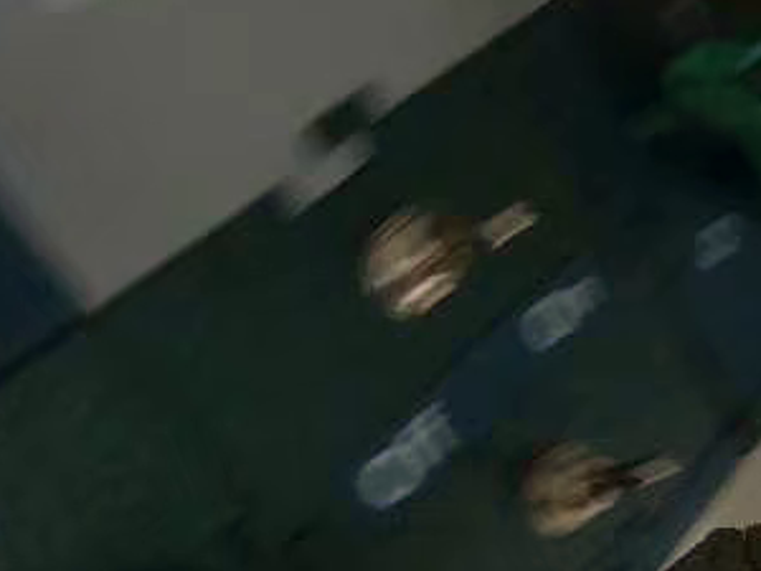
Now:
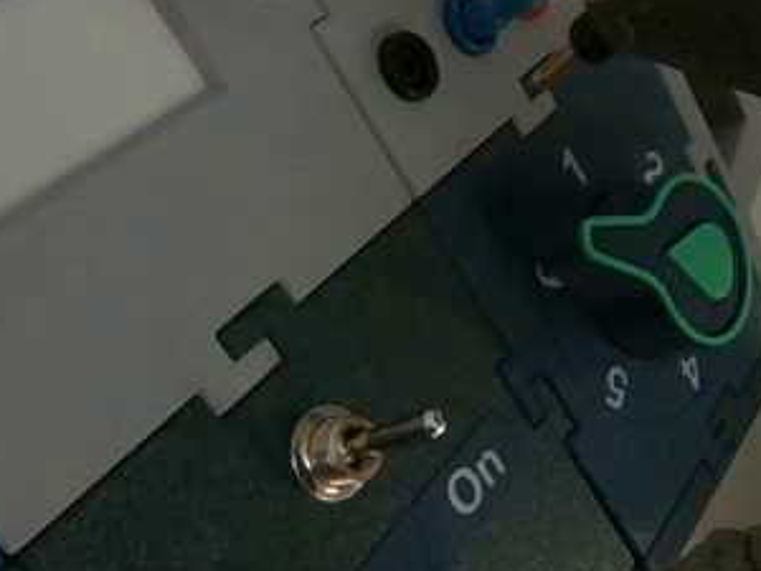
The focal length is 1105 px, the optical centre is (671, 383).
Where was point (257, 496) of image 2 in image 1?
[332, 296]
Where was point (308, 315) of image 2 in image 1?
[388, 132]
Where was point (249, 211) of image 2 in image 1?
[338, 18]
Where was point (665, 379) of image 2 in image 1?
out of view
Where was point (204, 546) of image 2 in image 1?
[279, 331]
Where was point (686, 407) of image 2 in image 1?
out of view
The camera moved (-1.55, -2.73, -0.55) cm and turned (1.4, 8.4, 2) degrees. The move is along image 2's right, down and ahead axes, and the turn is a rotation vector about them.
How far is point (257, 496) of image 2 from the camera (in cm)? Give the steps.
Same point in image 1: (332, 296)
Lens distortion: small
Corrected for the turn = (332, 296) rotated by (-1.4, -8.4, -2) degrees = (143, 334)
Shift in y = 334 - 496 = -162 px
Pixels from centre = 334 - 383 = -49 px
Depth = (focal length × move down - pixels from centre × move ahead) / shift = (1105 × (-2.73) - (-49) × (-0.55)) / (-162) = (-3016.65 - 26.95) / (-162) = -3043.6 / (-162) = 18.8 cm
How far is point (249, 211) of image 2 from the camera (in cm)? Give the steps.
Same point in image 1: (338, 18)
Lens distortion: small
Corrected for the turn = (338, 18) rotated by (-1.4, -8.4, -2) degrees = (142, 43)
Shift in y = 43 - 211 = -168 px
Pixels from centre = 43 - 383 = -340 px
Depth = (focal length × move down - pixels from centre × move ahead) / shift = (1105 × (-2.73) - (-340) × (-0.55)) / (-168) = (-3016.65 - 187) / (-168) = -3203.65 / (-168) = 19.1 cm
